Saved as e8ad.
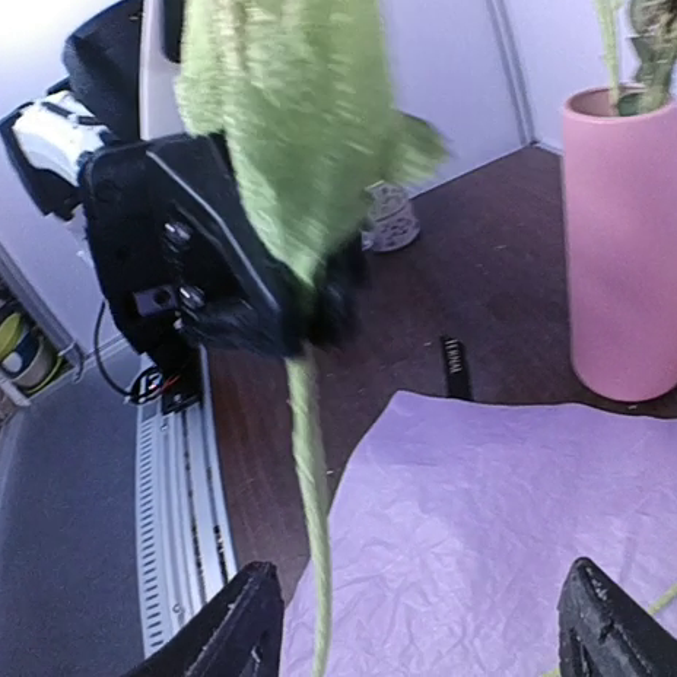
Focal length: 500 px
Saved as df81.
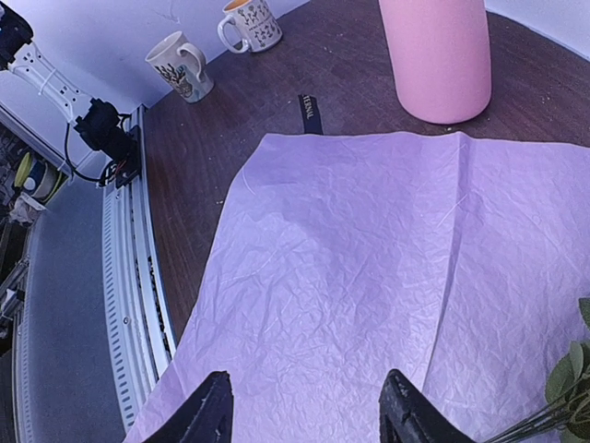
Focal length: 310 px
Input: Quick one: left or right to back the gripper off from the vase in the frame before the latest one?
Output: Left.
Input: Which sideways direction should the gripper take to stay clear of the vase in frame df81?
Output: Left.
